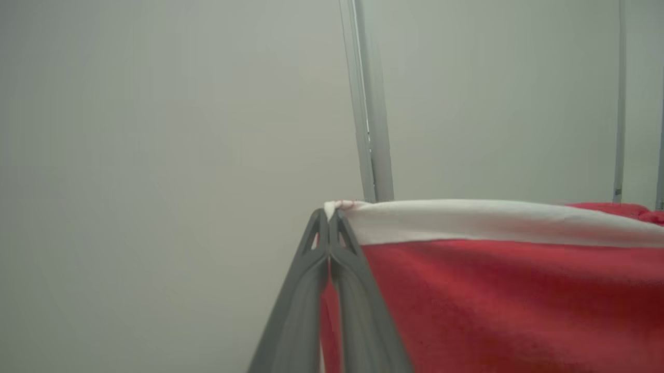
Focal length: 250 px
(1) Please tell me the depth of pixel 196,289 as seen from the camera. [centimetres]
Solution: ~43.0 cm
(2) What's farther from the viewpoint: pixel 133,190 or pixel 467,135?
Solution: pixel 467,135
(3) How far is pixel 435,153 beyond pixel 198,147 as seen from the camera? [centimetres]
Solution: ~20.2 cm
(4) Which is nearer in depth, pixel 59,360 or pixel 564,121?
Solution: pixel 59,360
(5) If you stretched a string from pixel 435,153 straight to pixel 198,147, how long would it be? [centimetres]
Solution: ~50.9 cm
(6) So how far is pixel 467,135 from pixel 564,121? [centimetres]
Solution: ~31.8 cm
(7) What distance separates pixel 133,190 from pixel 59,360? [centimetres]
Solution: ~28.2 cm
